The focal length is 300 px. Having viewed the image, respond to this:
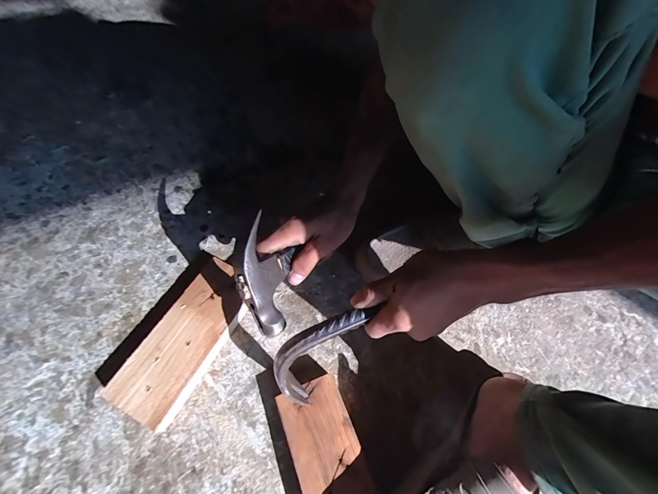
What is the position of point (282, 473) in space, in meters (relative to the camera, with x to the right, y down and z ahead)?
(-0.052, 0.251, 0.329)

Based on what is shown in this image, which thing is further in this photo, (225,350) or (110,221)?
(110,221)

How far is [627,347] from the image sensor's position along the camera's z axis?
42.3cm

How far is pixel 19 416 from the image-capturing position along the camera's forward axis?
1.126ft

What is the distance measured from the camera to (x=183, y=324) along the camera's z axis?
1.247ft

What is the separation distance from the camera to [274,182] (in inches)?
20.75

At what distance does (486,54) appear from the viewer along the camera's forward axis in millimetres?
122

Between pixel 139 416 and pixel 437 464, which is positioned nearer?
pixel 437 464

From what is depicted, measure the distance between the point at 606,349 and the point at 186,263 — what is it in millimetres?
622

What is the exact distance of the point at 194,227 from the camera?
476 millimetres

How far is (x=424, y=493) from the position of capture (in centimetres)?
27.8

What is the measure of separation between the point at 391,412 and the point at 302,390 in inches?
4.51

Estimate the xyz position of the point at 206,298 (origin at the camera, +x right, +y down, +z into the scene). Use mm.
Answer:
(-165, 70, 398)

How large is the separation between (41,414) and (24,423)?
18 millimetres

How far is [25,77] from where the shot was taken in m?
0.680

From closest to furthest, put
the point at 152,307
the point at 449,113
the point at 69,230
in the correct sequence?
the point at 449,113
the point at 152,307
the point at 69,230

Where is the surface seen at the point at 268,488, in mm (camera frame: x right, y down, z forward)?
(-65, 262, 321)

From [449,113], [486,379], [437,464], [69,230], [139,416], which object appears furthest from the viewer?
[69,230]

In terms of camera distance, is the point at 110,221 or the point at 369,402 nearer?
the point at 369,402

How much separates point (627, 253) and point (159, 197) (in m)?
0.583

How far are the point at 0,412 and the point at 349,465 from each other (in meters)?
0.407

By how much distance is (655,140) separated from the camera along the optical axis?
0.270m
